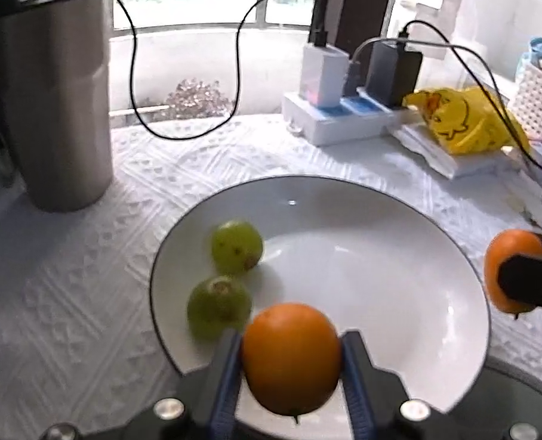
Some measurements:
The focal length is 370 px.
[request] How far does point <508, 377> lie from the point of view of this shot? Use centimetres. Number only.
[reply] 16.5
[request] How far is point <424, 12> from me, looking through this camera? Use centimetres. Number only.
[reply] 168.5
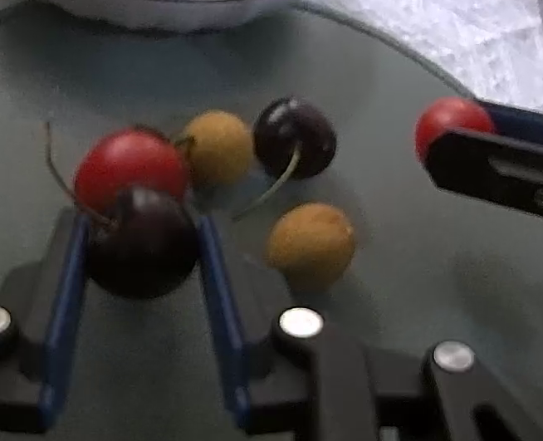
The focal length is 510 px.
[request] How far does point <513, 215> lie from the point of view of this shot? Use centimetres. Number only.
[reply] 21.0
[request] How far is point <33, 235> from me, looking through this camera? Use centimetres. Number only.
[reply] 13.8
